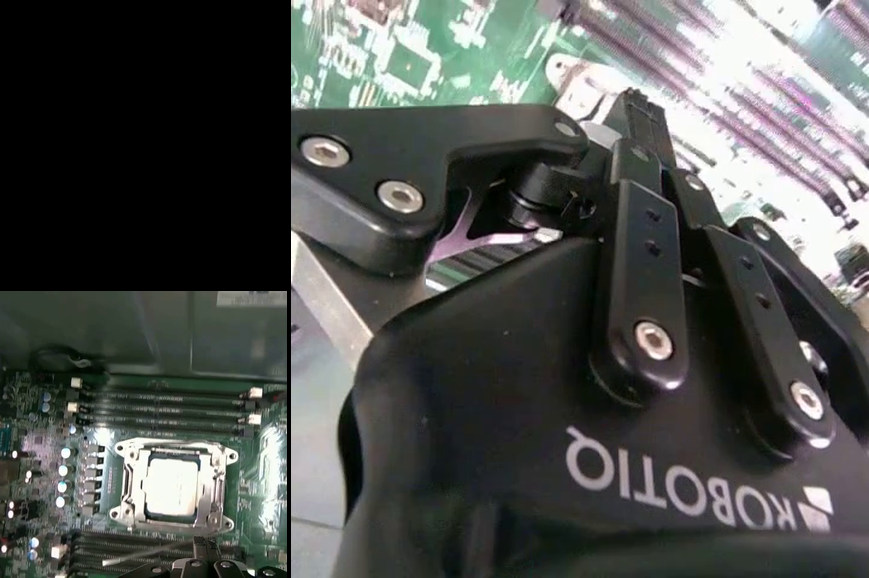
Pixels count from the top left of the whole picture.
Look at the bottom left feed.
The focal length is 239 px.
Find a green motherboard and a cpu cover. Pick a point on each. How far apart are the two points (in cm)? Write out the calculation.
Green motherboard: at (281, 470), depth ≈ 19.2 cm
Cpu cover: at (131, 481), depth ≈ 19.5 cm
Difference across the image ≈ 12.2 cm
Depth difference = 19.5 − 19.2 = 0.3 cm
Distance = √(difference across the image² + depth difference²) = √(12.2² + 0.3²) = 12.2 cm
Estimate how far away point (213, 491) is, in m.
0.189
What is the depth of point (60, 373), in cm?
21.1
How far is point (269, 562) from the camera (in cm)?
18.8
